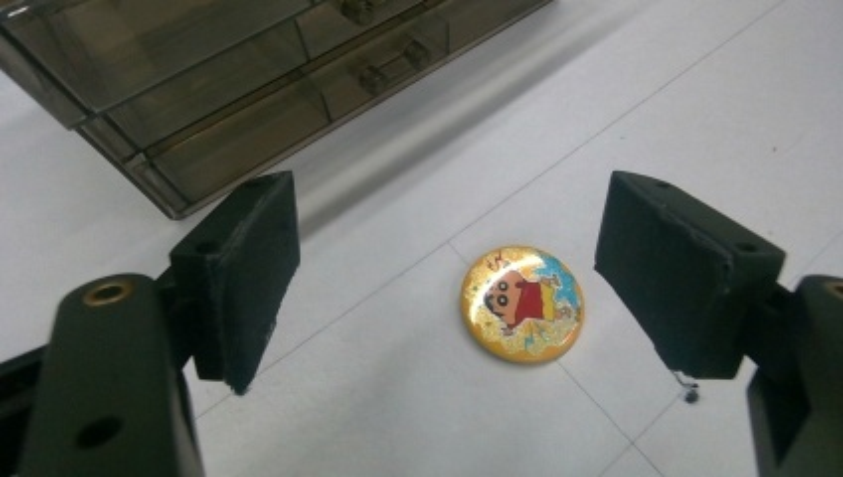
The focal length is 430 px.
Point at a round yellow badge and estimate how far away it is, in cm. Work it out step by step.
Location: (521, 295)
Opposite edges: (462, 305), (583, 305)
Apparent span = 583 - 462 = 121 px
Actual span ~ 4.3 cm
Distance = focal length * actual span / apparent span = 430 * 4.3 / 121 = 15.3 cm
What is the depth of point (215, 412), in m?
0.143
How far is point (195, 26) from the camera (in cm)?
13.7
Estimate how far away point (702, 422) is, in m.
0.134
